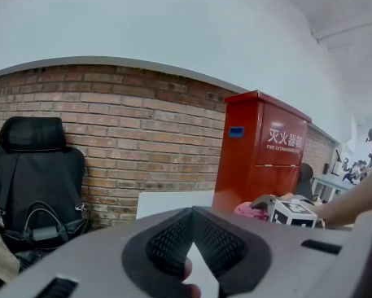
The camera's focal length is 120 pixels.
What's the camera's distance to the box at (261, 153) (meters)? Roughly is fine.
0.34m
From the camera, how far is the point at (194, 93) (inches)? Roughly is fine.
27in
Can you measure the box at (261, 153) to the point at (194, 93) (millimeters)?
533mm
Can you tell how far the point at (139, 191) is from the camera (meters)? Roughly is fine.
0.71m
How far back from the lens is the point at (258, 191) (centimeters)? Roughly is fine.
36cm
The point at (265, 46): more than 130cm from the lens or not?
No
